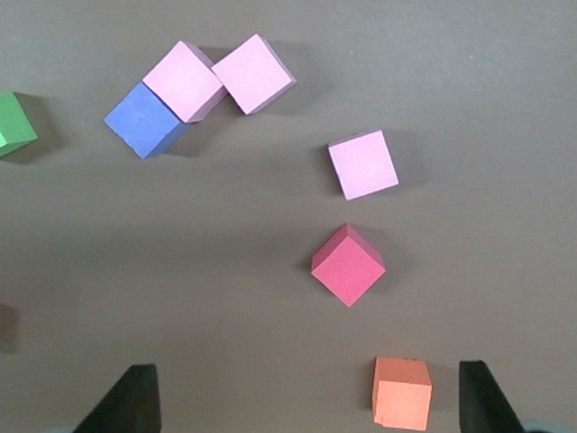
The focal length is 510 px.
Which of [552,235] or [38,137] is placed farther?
[38,137]

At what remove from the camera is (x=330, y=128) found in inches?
23.12

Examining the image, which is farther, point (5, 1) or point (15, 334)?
point (15, 334)

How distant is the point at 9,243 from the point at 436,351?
0.54 metres

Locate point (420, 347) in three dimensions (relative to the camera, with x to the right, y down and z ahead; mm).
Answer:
(167, 165, 640)

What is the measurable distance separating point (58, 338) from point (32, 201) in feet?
0.58

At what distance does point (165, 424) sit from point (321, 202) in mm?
360

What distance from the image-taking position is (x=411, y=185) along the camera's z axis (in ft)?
1.94

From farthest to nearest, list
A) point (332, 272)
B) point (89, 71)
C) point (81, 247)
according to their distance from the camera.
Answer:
point (81, 247)
point (89, 71)
point (332, 272)

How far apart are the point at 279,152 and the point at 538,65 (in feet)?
1.03

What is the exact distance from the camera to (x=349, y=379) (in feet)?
2.17

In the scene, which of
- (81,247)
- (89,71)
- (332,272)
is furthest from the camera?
(81,247)

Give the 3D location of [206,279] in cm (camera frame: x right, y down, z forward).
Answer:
(-9.8, 7.6, 64.7)

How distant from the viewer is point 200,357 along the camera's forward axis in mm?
673

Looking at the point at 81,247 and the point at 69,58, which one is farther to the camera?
the point at 81,247

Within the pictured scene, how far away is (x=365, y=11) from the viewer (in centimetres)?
55.2

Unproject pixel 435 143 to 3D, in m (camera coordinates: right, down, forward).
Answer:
(0.171, -0.085, 0.578)

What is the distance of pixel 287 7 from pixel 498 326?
46.1 centimetres

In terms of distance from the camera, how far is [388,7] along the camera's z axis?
1.798ft

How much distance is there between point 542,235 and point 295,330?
32.5 centimetres

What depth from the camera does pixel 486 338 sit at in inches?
24.72

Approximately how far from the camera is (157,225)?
0.64 m

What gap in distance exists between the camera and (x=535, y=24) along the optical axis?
0.53 metres
